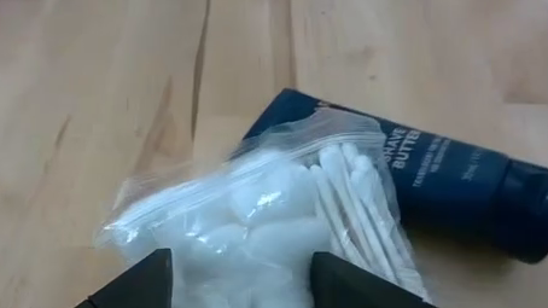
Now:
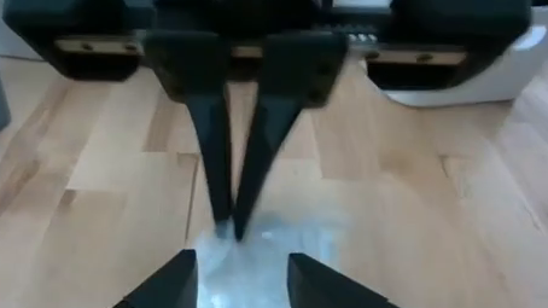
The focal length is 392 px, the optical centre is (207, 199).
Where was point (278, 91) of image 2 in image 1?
moved
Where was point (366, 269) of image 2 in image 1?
[413, 31]
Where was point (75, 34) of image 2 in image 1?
out of view
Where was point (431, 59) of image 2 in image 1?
out of view
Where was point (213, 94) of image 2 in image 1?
out of view
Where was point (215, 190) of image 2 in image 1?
moved
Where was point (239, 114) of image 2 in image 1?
out of view
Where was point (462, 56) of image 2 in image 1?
out of view
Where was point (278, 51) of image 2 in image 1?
out of view
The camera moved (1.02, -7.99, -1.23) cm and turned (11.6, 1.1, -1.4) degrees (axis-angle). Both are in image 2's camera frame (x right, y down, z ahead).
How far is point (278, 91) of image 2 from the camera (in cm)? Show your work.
Same point in image 1: it moved, so can't triangulate
Depth ≈ 14.2 cm
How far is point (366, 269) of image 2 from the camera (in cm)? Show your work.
Same point in image 1: (413, 31)
Lens distortion: small
Without the rotation = (413, 31) rotated by (-11.6, -1.1, 1.4) degrees = (394, 124)
Disparity in y = 124 − 269 = -145 px
Pixels from centre = 124 − 199 = -75 px
Depth = (focal length × move down − pixels from centre × move ahead) / disparity = (392 × (-7.99) − (-75) × (-1.23)) / (-145) = (-3132.08 − 92.25) / (-145) = -3224.33 / (-145) = 22.2 cm
